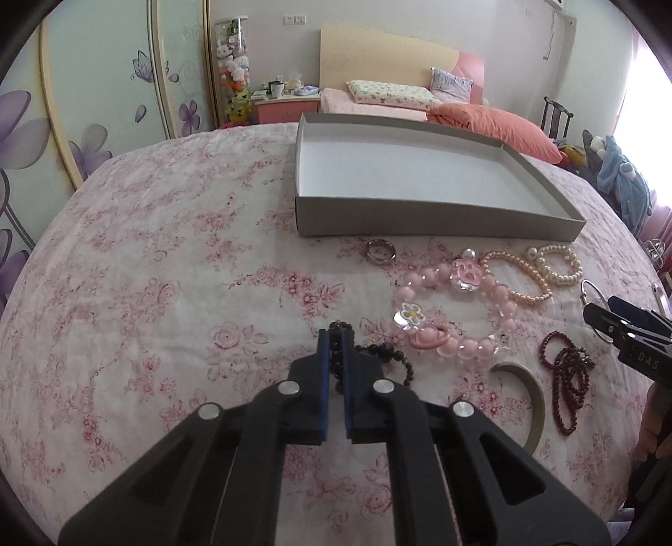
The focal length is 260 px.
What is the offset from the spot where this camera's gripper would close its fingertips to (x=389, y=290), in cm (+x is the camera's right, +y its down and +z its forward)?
(3.5, -2.4, 3.1)

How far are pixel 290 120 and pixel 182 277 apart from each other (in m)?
1.877

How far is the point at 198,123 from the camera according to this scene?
1.439 meters

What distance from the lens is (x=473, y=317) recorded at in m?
0.150

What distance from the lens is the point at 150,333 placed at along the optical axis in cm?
12.9

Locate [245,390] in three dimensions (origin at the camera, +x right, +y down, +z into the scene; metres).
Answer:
(-0.045, 0.059, 0.117)

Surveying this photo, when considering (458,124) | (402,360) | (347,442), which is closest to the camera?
(347,442)

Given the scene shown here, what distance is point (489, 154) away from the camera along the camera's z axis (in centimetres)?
32.7

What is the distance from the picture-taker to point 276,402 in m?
0.070

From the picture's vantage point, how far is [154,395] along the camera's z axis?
106 mm

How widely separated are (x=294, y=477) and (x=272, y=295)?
10.5 cm

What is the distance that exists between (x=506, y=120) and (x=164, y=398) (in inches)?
61.20

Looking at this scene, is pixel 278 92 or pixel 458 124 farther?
pixel 278 92

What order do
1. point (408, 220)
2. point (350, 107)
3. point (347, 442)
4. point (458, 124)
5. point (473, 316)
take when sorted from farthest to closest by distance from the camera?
point (350, 107), point (458, 124), point (408, 220), point (473, 316), point (347, 442)

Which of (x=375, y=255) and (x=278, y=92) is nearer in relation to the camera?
(x=375, y=255)

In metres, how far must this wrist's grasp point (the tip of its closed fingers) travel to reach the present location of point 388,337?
0.032

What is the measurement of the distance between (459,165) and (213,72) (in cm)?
214.0

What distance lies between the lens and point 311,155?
27.2 cm

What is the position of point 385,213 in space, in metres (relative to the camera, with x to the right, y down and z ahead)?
(0.035, -0.042, 0.171)

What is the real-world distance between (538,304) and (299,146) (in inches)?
10.33

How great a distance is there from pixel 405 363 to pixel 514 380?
0.250ft

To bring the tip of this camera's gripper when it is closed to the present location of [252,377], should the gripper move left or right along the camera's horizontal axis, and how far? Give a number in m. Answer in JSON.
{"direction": "left", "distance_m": 0.043}

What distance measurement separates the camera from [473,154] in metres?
0.320

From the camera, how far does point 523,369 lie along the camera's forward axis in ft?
0.393

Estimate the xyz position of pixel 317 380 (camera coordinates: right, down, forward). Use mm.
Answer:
(-6, 37, 84)

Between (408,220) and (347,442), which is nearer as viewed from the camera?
(347,442)

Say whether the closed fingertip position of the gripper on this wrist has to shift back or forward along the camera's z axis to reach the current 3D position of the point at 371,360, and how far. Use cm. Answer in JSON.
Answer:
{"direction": "back", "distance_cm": 3.4}
